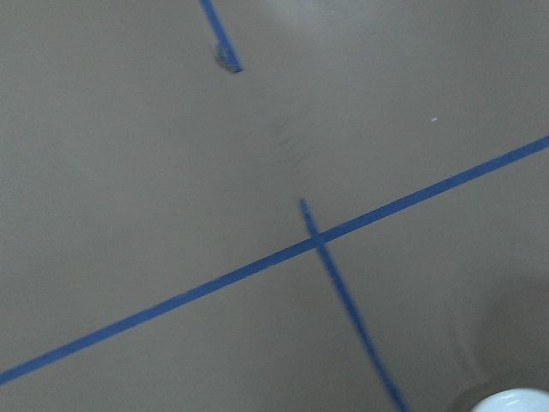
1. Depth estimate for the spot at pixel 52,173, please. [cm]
I'd say 37.7 cm.
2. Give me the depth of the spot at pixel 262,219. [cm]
The camera is 36.6 cm from the spot at pixel 262,219.
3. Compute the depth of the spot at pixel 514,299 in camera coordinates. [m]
It's about 0.353 m away.
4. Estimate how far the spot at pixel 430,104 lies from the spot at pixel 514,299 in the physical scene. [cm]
The distance is about 19.1 cm.
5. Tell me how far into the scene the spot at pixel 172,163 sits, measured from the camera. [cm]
Maybe 37.5 cm.
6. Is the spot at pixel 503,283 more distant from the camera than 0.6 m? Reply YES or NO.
NO
